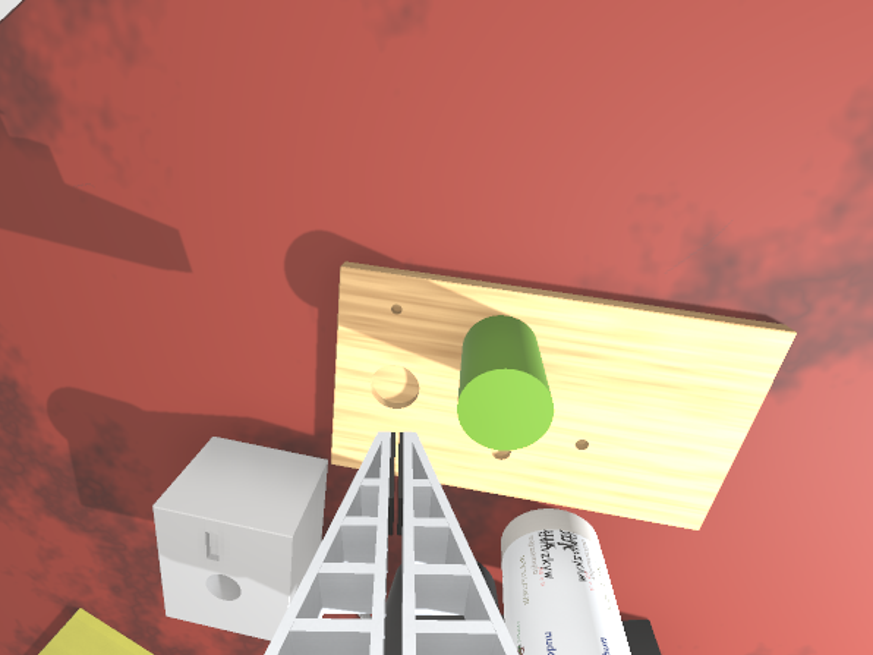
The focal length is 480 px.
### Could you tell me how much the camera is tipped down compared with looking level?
68°.

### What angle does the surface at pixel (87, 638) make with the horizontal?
0°.

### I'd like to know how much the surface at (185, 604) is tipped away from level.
0°.

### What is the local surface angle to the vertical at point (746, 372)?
90°.

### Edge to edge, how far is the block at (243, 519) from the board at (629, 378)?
0.2 inches.

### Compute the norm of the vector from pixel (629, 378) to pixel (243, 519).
7.2 inches.

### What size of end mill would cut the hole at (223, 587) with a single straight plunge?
0.7 inches.

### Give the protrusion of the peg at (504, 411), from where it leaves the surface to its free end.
2.0 inches.

